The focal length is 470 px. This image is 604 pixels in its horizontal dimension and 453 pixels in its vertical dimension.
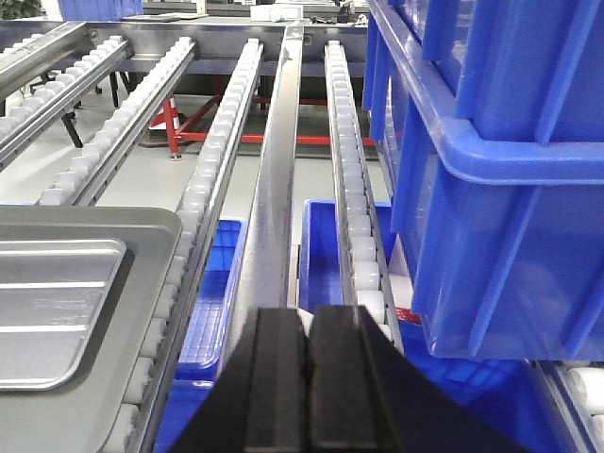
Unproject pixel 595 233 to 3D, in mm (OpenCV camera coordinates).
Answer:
(159, 12, 254)

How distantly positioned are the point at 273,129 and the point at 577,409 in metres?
0.49

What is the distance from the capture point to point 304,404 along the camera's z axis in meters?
0.08

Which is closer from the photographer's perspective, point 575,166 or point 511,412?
point 575,166

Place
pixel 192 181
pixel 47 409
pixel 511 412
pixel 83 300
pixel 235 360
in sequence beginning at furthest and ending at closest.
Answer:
pixel 511 412
pixel 192 181
pixel 83 300
pixel 47 409
pixel 235 360

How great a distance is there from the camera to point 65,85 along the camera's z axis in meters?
0.80

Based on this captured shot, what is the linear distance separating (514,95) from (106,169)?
1.692ft

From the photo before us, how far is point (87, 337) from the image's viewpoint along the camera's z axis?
0.32 metres

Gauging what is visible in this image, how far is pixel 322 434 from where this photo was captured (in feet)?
0.23

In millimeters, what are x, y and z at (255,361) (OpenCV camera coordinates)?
(-9, 29, 90)

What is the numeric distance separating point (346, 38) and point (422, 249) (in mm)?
870

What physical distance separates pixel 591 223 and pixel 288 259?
0.23 m

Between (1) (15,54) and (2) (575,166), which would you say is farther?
(1) (15,54)

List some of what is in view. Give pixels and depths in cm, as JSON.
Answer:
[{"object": "blue box", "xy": [501, 160], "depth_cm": 21.2}, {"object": "silver tray", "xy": [52, 310], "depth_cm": 34.6}]

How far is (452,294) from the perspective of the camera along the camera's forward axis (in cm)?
28.9

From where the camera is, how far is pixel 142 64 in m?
1.06

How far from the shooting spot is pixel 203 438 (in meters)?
0.07

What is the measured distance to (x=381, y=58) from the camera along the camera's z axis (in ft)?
2.00
